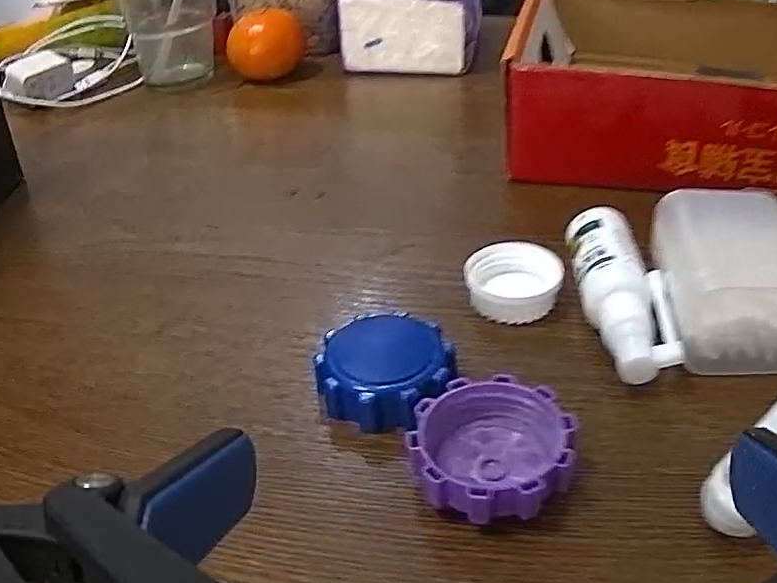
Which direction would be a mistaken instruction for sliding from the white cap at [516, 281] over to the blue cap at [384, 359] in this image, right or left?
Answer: right
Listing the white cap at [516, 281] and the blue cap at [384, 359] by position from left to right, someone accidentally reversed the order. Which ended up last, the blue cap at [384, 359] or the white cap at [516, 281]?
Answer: the blue cap
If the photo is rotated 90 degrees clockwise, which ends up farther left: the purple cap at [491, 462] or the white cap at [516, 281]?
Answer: the purple cap
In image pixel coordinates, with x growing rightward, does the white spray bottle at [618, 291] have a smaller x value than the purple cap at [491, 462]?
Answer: no
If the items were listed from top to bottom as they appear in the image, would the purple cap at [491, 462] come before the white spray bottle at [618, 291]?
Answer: no
